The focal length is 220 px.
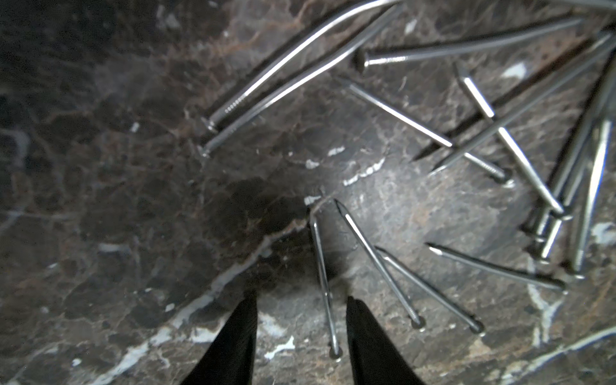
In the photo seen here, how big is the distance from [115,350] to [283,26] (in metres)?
0.145

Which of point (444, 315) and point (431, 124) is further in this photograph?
point (444, 315)

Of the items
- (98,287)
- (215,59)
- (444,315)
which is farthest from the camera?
(444,315)

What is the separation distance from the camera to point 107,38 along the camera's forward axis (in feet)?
0.200

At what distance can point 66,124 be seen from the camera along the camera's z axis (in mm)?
67

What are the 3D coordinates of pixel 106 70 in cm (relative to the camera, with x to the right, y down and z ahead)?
(-5.8, -3.2, 6.4)

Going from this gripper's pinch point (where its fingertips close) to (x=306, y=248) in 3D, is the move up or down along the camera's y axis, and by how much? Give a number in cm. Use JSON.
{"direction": "up", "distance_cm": 2.7}

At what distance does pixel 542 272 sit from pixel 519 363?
64 millimetres

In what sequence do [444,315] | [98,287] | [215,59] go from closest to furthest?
1. [215,59]
2. [98,287]
3. [444,315]

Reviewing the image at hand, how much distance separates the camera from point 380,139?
77 mm

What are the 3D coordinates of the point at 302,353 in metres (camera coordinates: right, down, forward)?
(0.000, 0.079, 0.110)

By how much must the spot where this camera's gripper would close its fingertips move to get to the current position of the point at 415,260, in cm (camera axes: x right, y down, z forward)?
(5.0, -2.0, 0.1)

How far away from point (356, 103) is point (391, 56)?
15 millimetres

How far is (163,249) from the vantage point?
8.4 centimetres

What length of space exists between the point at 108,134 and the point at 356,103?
0.081 m

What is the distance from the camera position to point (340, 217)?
3.38 inches

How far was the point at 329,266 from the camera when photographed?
3.67 inches

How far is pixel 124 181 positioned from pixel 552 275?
0.627 feet

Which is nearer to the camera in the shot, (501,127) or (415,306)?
(501,127)

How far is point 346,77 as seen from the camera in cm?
6.9

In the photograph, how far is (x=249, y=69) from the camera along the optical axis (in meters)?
0.066

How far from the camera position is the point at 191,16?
61mm

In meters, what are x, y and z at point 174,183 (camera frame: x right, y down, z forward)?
(-0.045, -0.001, 0.076)

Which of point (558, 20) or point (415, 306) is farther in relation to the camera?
point (415, 306)

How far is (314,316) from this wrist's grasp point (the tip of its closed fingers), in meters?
0.011

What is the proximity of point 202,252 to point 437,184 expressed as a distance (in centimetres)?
9.6

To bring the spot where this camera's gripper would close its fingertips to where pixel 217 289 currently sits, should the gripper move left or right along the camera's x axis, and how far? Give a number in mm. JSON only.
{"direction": "left", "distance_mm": 36}
